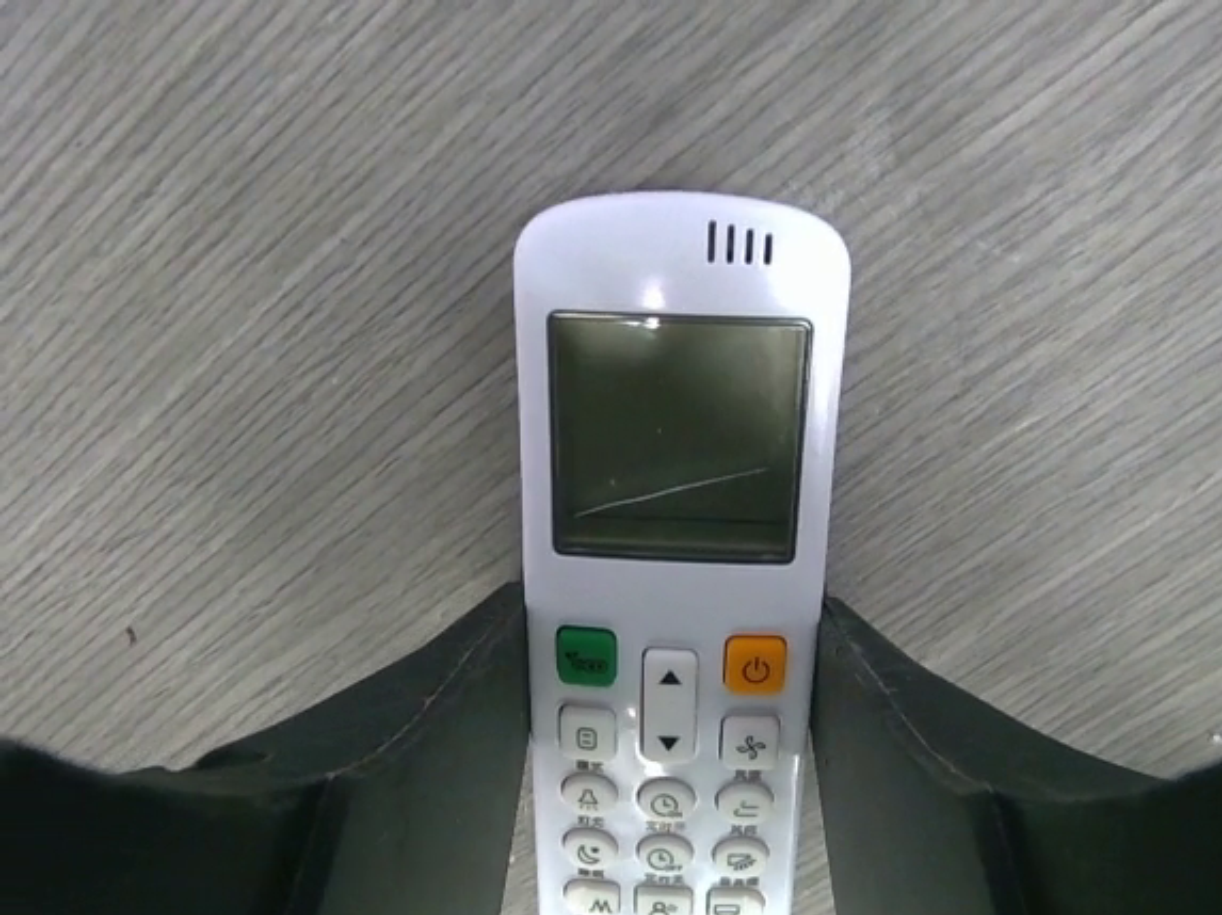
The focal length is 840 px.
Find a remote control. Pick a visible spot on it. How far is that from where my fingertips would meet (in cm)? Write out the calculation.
Where the fingertips would meet: at (669, 612), depth ≈ 14.9 cm
Remote control: at (679, 314), depth ≈ 11.5 cm
Ahead = object depth - fingertip depth = 11.5 - 14.9 = -3.4 cm
Right of the fingertips ≈ 0.2 cm
Down from the fingertips ≈ -4.5 cm
Straight-line distance = √(ahead² + right² + down²) = √((-3.4)² + 0.2² + (-4.5)²) = 5.6 cm
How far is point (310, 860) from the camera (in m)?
0.060
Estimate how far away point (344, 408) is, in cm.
14.2
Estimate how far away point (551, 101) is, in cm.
12.6
